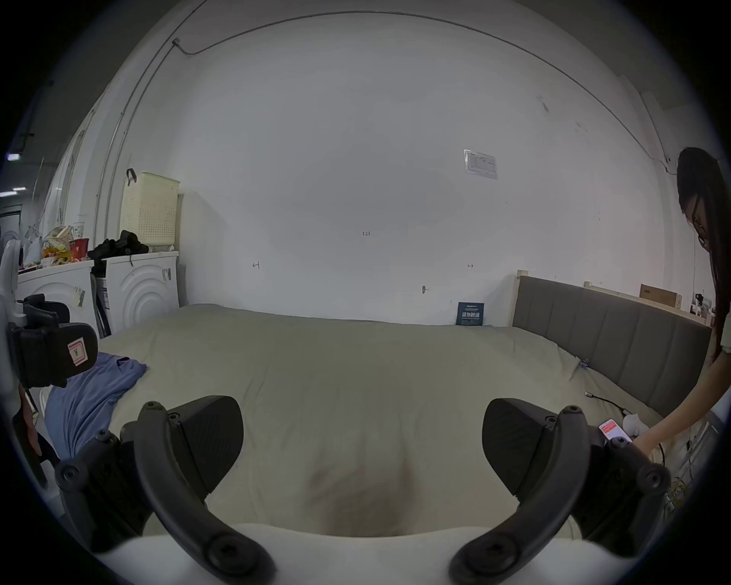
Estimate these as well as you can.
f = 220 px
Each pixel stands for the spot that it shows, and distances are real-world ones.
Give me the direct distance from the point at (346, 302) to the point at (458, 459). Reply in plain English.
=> Roughly 97.3 cm in a straight line.
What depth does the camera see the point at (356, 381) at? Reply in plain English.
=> Its depth is about 56.7 cm.
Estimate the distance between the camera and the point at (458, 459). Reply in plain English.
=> Looks like 30.0 cm.
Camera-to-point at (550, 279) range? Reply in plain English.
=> Depth: 113.4 cm.
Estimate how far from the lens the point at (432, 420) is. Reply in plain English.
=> The camera is 41.4 cm from the point at (432, 420).
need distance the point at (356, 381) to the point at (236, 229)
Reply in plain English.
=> That's roughly 114.6 cm.
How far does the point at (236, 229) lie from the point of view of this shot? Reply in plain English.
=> About 114.1 cm.
